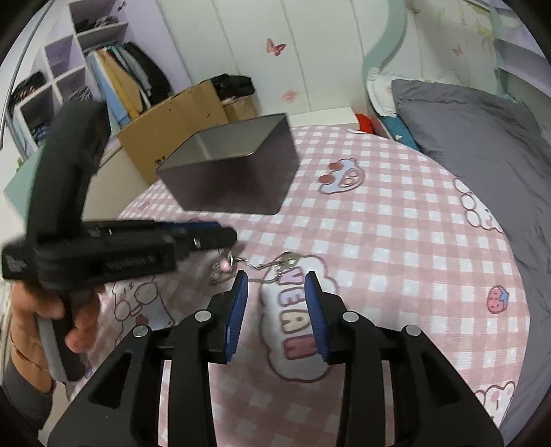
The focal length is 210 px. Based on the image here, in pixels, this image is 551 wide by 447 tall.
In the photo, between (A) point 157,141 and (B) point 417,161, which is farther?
(A) point 157,141

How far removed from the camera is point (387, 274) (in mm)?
130

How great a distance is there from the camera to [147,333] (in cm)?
6.3

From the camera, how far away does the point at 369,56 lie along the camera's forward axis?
2.802ft

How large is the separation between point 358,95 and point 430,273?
4.438 feet

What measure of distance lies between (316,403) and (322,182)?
0.195 metres

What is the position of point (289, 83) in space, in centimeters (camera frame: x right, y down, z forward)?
(9.1, -88.3, 111.8)

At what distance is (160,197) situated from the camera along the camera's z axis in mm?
308

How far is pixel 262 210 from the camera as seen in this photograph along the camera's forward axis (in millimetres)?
204

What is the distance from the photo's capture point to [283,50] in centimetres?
95.2

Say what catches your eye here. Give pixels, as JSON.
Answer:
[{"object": "chain", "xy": [262, 266]}]

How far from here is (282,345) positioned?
0.394 ft

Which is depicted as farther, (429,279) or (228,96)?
(228,96)

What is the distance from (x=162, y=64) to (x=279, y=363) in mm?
1622

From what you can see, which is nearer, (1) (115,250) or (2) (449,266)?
(1) (115,250)

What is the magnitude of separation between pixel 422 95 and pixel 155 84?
151.1 cm

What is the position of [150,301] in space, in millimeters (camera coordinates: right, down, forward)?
(-120, 75, 172)

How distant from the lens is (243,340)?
5.06 inches
